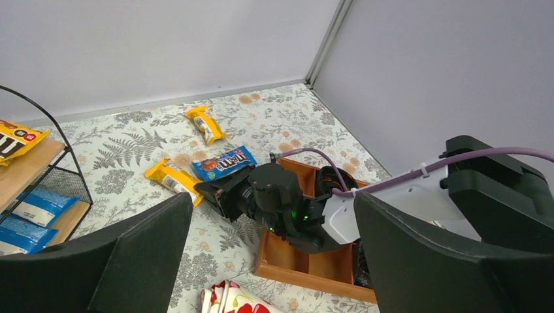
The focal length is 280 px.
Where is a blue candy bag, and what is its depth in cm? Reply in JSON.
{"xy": [45, 205], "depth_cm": 44.4}
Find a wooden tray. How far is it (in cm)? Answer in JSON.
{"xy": [331, 267], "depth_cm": 55.9}
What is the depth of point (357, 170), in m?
0.770
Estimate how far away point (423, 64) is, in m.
0.713
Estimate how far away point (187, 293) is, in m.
0.457
